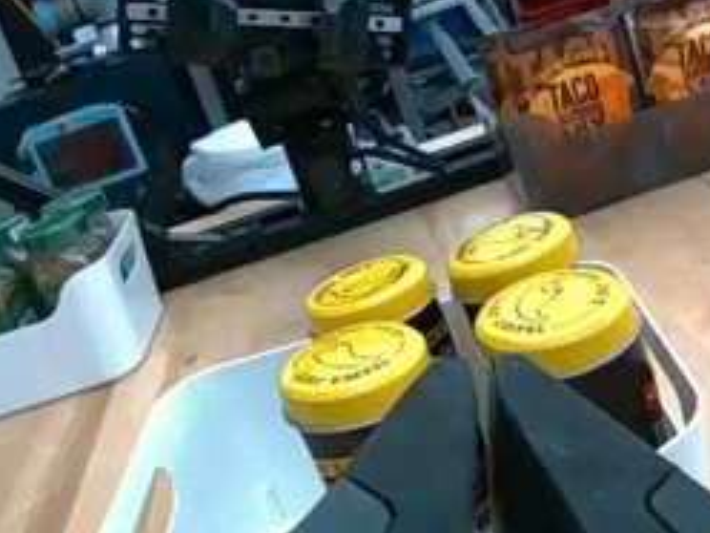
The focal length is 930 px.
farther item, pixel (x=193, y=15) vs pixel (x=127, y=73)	pixel (x=127, y=73)
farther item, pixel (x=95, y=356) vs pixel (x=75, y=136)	pixel (x=75, y=136)
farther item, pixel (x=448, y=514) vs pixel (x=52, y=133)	pixel (x=52, y=133)
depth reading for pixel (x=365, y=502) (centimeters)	7
